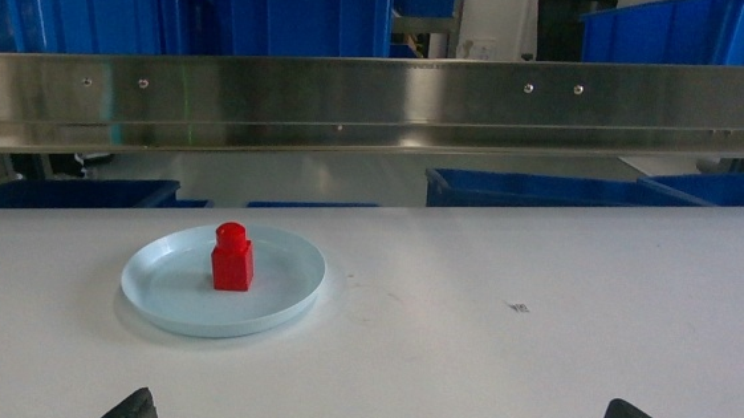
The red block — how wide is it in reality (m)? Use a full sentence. The red block measures 0.035 m across.
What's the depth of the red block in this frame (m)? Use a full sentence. The range from the camera to the red block is 0.457 m.
